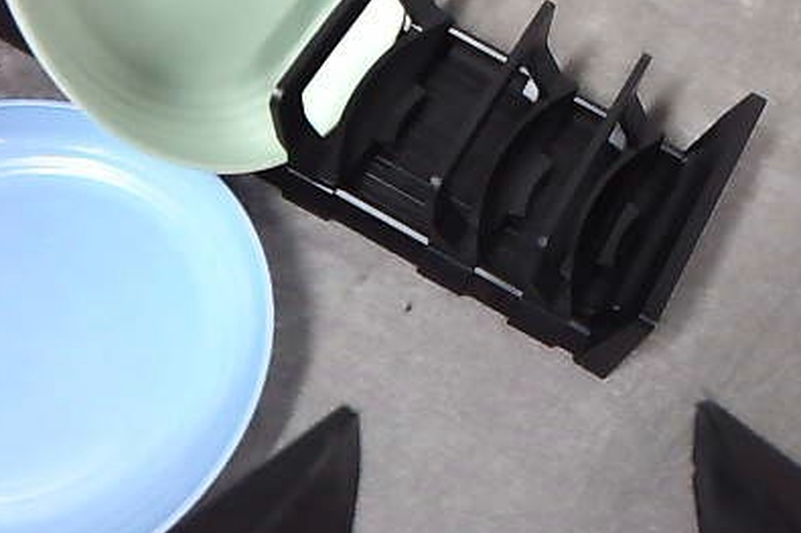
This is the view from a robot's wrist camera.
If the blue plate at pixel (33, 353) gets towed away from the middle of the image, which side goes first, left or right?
left
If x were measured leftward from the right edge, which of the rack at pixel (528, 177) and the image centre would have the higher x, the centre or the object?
the centre
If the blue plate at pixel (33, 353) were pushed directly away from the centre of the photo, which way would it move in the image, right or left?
left
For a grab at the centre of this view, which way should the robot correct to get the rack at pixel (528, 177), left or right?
right
